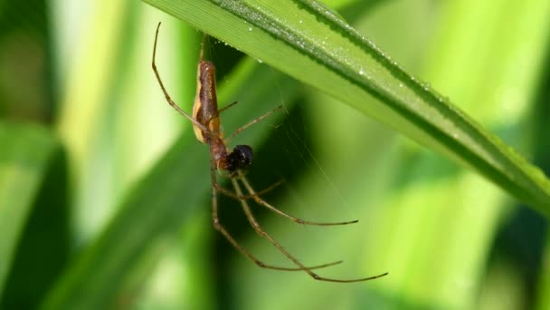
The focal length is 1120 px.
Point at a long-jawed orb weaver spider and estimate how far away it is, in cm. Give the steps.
Pixel: (235, 166)
Endpoints: (156, 32), (320, 280)
Span in the image = √((320 − 156)² + (280 − 32)²) = 297 px
True span ≈ 2.4 cm
Depth = focal length × true span / span in the image = 1120 × 2.4 / 297 = 9.1 cm
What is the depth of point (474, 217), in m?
0.097
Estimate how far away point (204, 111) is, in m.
0.086
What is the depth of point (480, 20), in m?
0.103
